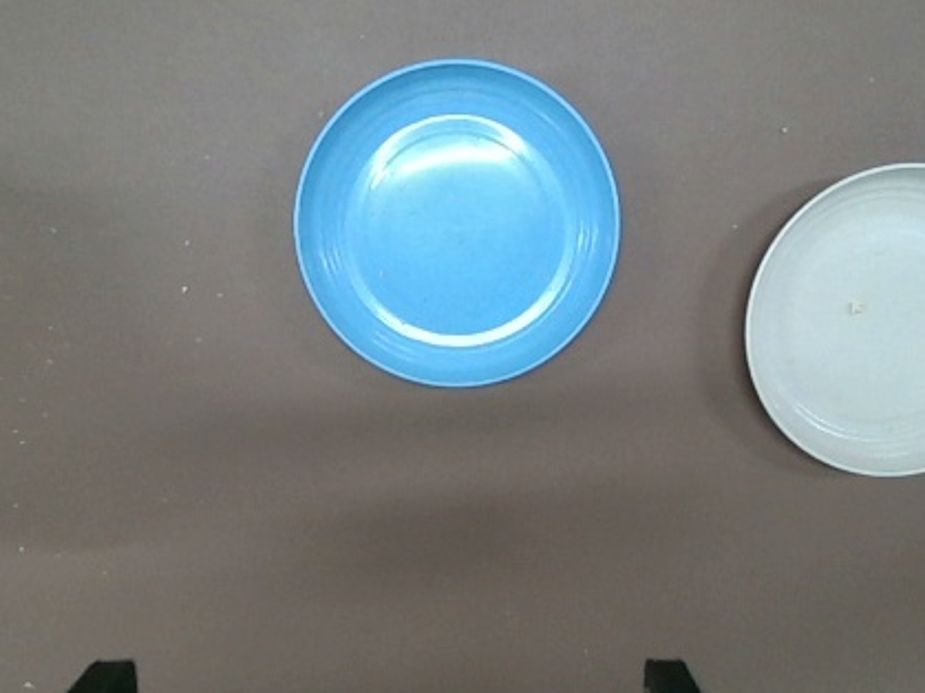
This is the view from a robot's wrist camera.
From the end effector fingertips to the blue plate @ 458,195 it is 40.8cm.
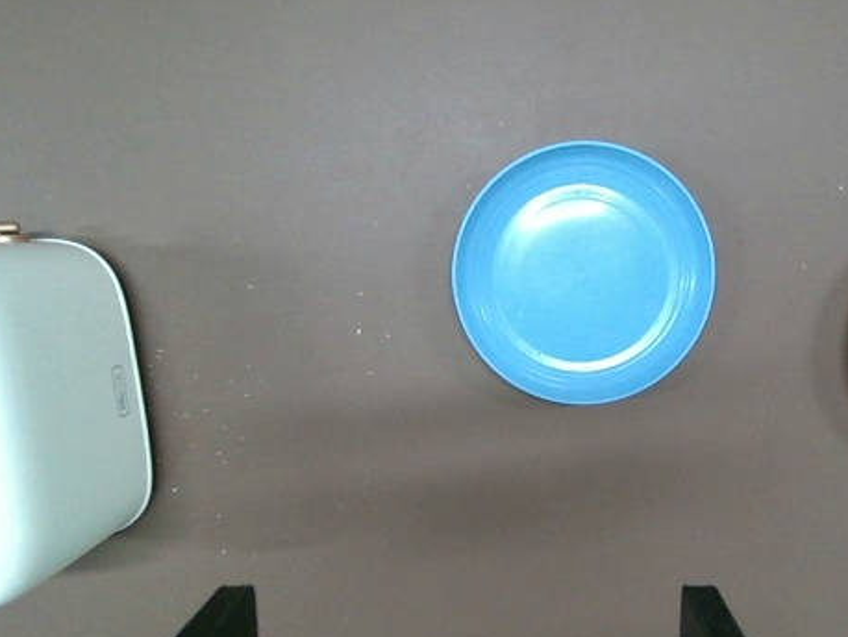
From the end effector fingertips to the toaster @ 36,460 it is 38.5cm.
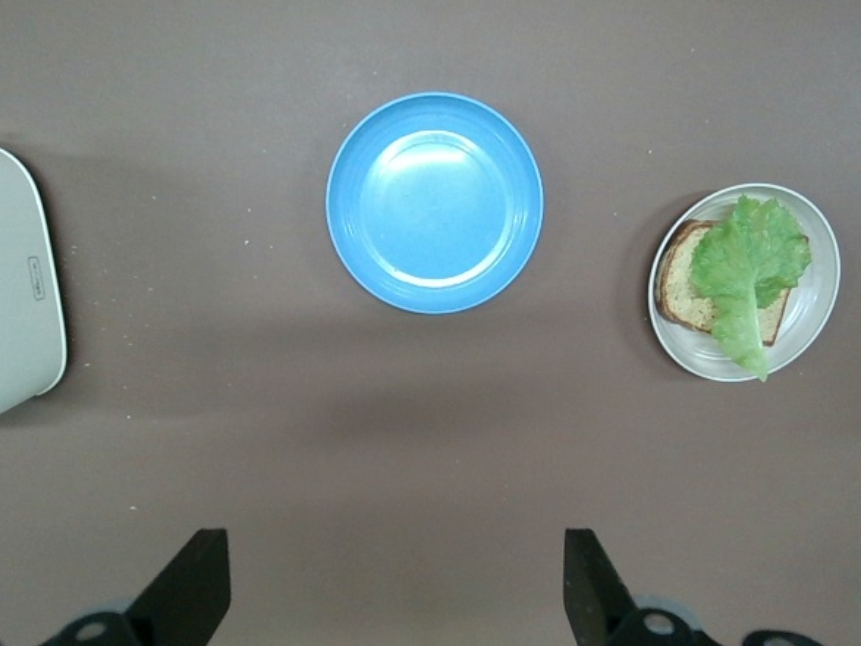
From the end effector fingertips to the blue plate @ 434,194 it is 41.4cm.
